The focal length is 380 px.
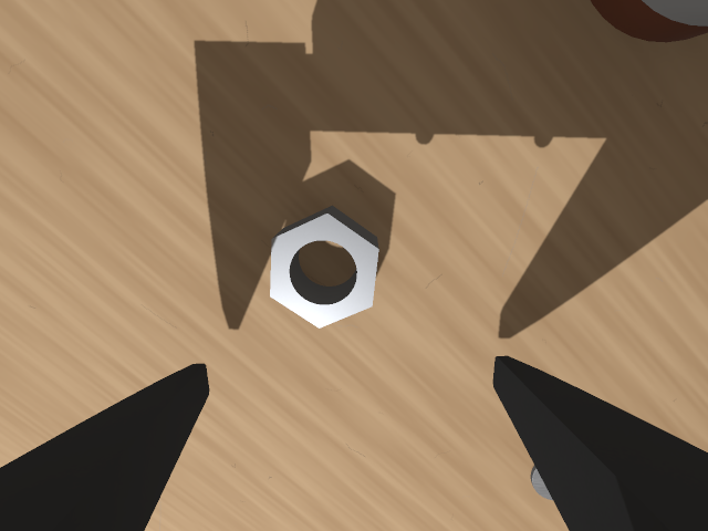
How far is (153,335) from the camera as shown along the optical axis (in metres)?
0.143

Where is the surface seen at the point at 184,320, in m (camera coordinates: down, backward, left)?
(0.020, -0.140, 0.063)

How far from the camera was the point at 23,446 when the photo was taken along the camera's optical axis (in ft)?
0.523

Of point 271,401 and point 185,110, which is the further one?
point 271,401

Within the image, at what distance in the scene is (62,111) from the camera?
12.1 cm

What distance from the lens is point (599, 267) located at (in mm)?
130

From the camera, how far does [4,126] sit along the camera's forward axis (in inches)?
4.82

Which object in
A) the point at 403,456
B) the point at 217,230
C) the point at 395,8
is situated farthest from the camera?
the point at 403,456

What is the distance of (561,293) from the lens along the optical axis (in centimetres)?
13.3

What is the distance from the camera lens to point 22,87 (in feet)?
0.390

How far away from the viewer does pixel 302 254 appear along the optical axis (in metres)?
0.132

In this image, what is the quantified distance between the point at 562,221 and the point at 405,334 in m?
0.066

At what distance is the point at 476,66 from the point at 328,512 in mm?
181

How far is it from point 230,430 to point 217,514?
0.046 metres

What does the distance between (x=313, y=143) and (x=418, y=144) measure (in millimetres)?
33

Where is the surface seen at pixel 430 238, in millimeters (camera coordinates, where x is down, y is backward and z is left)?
(-9, -129, -26)

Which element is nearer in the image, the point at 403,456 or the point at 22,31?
the point at 22,31
